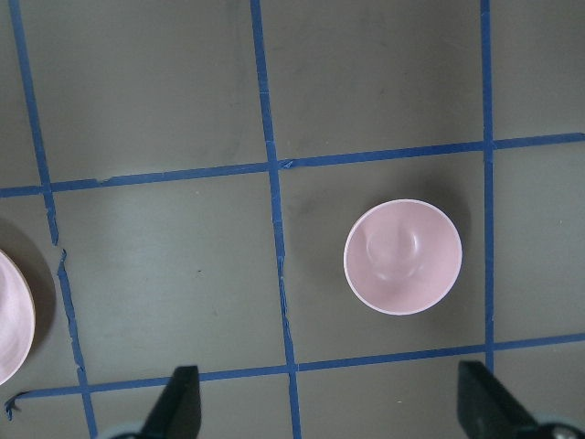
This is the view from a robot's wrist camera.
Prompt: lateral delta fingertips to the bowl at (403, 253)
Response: 10.7 cm to the right

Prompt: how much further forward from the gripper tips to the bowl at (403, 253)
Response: About 31.6 cm

